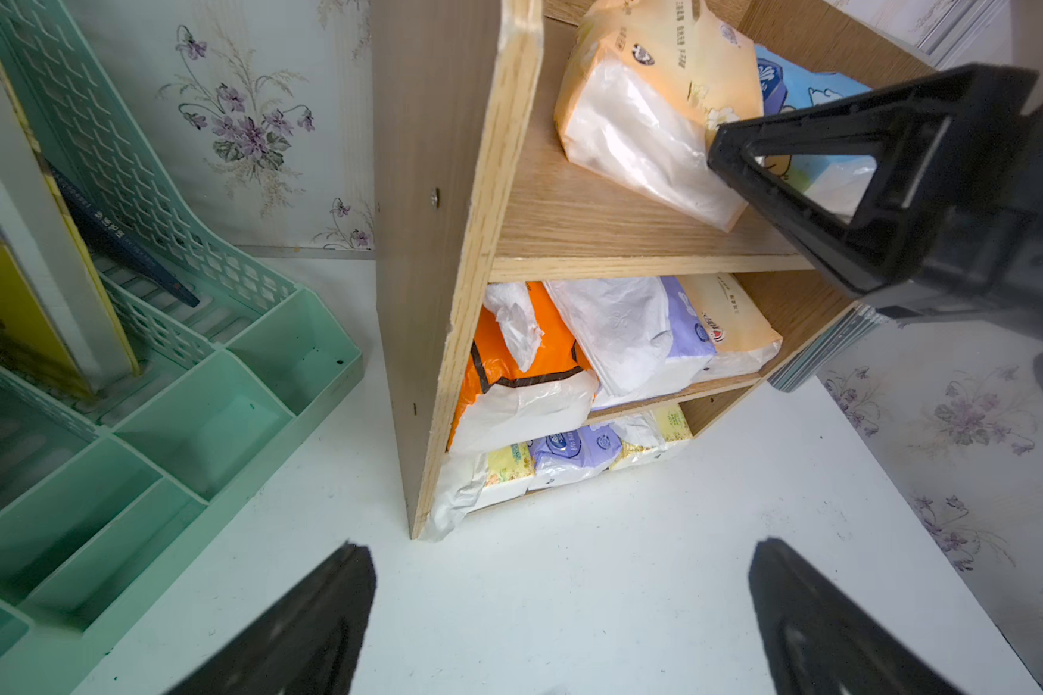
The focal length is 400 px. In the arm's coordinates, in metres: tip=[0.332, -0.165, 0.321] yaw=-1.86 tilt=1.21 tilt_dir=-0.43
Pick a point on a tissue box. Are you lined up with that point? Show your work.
Tissue box: pixel (693, 348)
Where the gripper would land if lowered vertically: (432, 665)
Error right in the picture: about 0.126 m
Error up in the picture: about 0.156 m
Picture right, in the arm's axes = (cos(yaw), sin(yaw)) = (cos(-1.86), sin(-1.86)) = (-0.285, -0.958)
Picture up, in the arm's axes = (-sin(yaw), cos(yaw)) = (0.958, -0.285)
Move = error right * picture right + error up * picture up = 0.126 * (-0.285, -0.958) + 0.156 * (0.958, -0.285) = (0.114, -0.165) m
Target = tip + move = (0.332, -0.165) + (0.114, -0.165) = (0.446, -0.330) m
Length of the move = sqrt(0.114^2 + (-0.165)^2) = 0.201 m
Lined up (within 0.02 m)? 0.201 >= 0.02, so no
